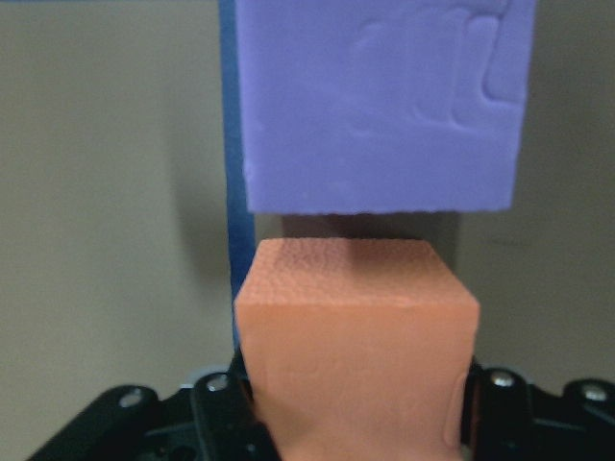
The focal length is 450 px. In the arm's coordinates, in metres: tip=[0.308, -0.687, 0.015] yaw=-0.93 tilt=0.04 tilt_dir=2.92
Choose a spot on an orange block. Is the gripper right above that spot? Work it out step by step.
Orange block: pixel (357, 328)
Going straight down, the gripper lands at: (347, 338)
Offset right in the picture: about 0.002 m
Offset up in the picture: about 0.027 m
Picture right, in the arm's axes = (cos(yaw), sin(yaw)) = (cos(-0.93), sin(-0.93)) = (0.598, -0.802)
Picture up, in the arm's axes = (-sin(yaw), cos(yaw)) = (0.802, 0.598)
Move = offset right * picture right + offset up * picture up = 0.002 * (0.598, -0.802) + 0.027 * (0.802, 0.598) = (0.023, 0.015) m
New position = tip + move = (0.308, -0.687) + (0.023, 0.015) = (0.331, -0.672) m
Length of the move = sqrt(0.023^2 + 0.015^2) = 0.027 m
Lined up (within 0.02 m)? 0.027 >= 0.02, so no
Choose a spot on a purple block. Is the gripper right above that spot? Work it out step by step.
Purple block: pixel (382, 106)
Going straight down, the gripper lands at: (347, 338)
Offset right in the picture: about 0.007 m
Offset up in the picture: about 0.077 m
Picture right, in the arm's axes = (cos(yaw), sin(yaw)) = (cos(-0.93), sin(-0.93)) = (0.598, -0.802)
Picture up, in the arm's axes = (-sin(yaw), cos(yaw)) = (0.802, 0.598)
Move = offset right * picture right + offset up * picture up = 0.007 * (0.598, -0.802) + 0.077 * (0.802, 0.598) = (0.066, 0.040) m
New position = tip + move = (0.308, -0.687) + (0.066, 0.040) = (0.374, -0.647) m
Length of the move = sqrt(0.066^2 + 0.040^2) = 0.077 m
Lined up (within 0.02 m)? 0.077 >= 0.02, so no
